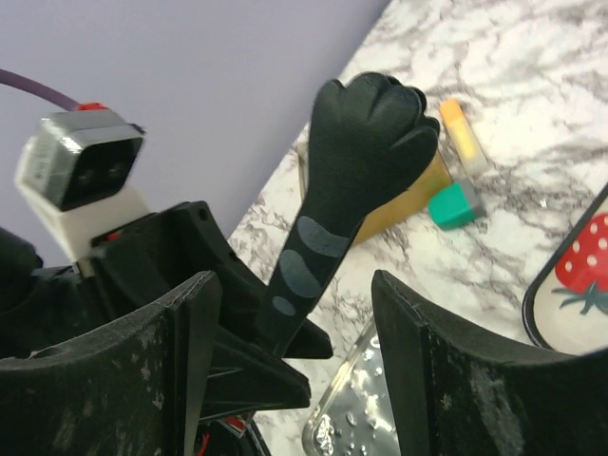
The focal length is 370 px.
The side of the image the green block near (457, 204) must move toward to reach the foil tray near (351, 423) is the left.
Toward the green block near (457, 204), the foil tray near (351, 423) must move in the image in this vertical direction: up.
